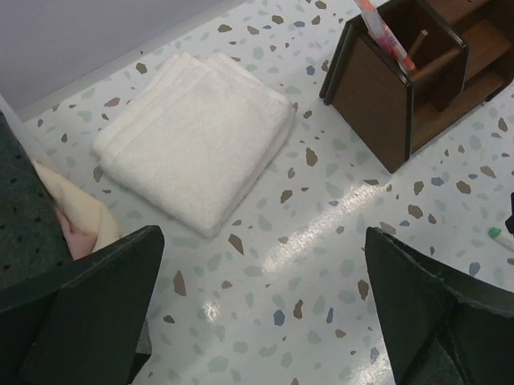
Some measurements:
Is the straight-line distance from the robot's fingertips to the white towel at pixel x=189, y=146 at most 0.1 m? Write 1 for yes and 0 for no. 0
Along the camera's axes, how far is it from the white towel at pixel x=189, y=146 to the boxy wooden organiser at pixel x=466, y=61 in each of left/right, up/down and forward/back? right 0.29 m, then up 0.08 m, then back 0.06 m
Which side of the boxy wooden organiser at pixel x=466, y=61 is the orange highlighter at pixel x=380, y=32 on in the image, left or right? left
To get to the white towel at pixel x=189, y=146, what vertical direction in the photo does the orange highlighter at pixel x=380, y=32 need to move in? down
